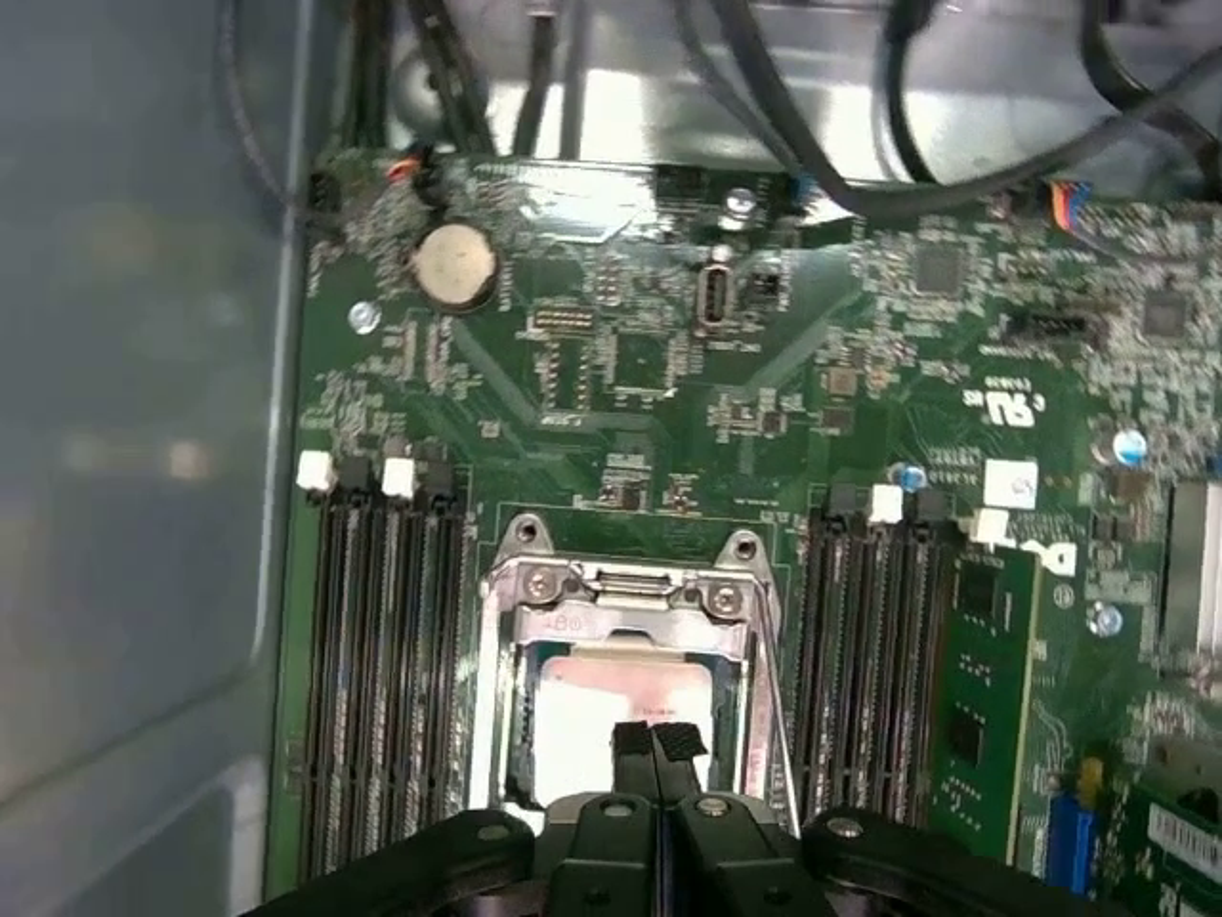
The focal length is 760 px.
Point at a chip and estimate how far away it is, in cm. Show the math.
Location: (940, 258)
Edges: (938, 243), (938, 295)
Size in pixels = 295 − 243 = 52 px
Physical size ≈ 1.3 cm
Distance = focal length × physical size ÷ size in pixels = 760 × 1.3 ÷ 52 = 19.0 cm
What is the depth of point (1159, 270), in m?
0.191
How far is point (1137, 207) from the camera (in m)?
0.191
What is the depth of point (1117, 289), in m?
0.191
